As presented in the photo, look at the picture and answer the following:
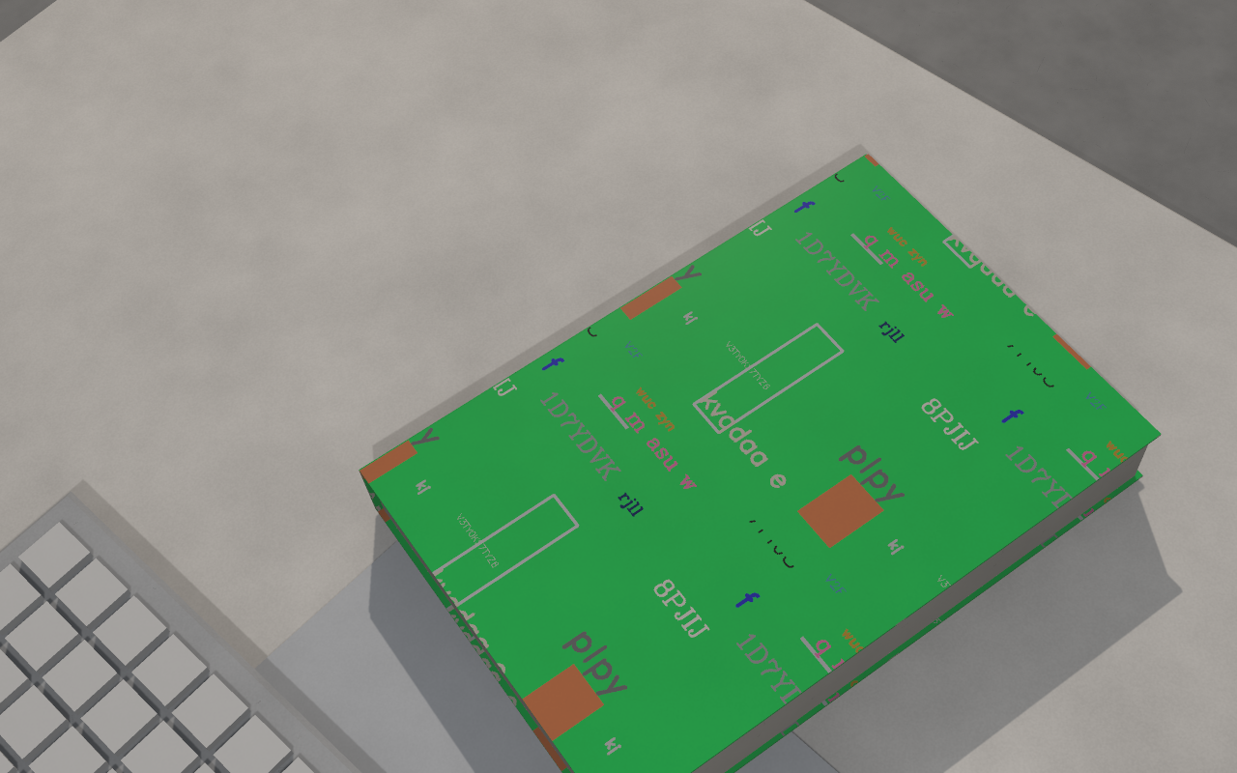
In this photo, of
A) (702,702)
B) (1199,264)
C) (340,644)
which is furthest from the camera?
(1199,264)

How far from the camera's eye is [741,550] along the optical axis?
1.570 feet

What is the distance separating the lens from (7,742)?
0.474 metres

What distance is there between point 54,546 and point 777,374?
9.08 inches

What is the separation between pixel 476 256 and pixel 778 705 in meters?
0.205

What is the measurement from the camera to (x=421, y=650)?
499 millimetres

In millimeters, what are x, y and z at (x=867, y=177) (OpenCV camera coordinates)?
(83, -70, 546)

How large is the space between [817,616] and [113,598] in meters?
0.212

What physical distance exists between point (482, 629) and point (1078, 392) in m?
0.194

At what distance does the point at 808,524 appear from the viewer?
0.481m

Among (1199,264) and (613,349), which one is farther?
(1199,264)

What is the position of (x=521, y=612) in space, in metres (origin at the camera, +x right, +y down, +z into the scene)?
(-0.028, 0.065, 0.473)

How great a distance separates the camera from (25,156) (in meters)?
0.614

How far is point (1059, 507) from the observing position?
47.9 centimetres

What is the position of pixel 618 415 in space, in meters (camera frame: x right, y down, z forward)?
(0.000, 0.009, 0.505)

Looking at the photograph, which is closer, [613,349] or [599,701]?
[599,701]

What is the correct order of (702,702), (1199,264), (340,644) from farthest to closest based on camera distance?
1. (1199,264)
2. (340,644)
3. (702,702)

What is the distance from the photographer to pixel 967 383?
1.649 ft

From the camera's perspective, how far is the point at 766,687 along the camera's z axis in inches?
17.96

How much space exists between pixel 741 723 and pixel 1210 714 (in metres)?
0.139

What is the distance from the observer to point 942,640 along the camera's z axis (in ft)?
1.609

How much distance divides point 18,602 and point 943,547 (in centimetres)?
27.8

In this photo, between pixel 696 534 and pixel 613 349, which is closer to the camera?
pixel 696 534
